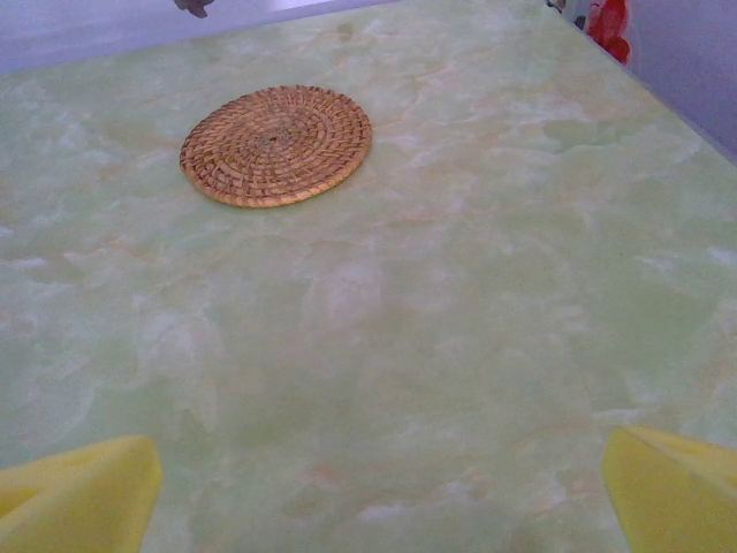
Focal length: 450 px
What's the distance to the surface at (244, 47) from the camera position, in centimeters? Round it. 34 cm.
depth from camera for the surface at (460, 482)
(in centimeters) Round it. 14 cm.
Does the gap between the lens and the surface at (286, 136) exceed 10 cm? Yes.
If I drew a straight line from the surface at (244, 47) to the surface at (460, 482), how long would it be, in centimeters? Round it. 33 cm.
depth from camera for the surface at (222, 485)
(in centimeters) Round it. 15 cm.
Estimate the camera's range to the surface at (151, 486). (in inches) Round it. 4 in.
